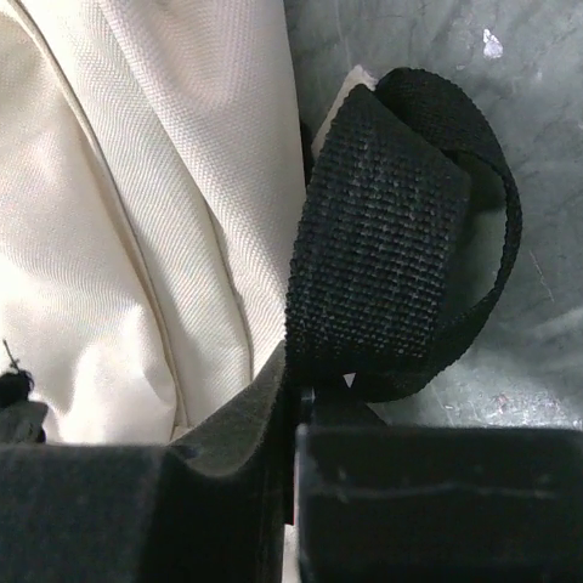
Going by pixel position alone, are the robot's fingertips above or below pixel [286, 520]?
above
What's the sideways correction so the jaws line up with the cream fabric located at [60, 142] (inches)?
left by 2.7
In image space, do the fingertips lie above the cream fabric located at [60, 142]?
no
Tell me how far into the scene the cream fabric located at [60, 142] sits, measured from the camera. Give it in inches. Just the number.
5.7
